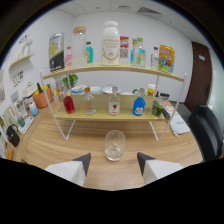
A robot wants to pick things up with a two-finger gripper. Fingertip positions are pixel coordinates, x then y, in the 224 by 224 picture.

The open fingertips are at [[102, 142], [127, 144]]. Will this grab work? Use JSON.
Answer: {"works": true}

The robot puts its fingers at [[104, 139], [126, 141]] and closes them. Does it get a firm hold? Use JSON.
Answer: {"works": true}

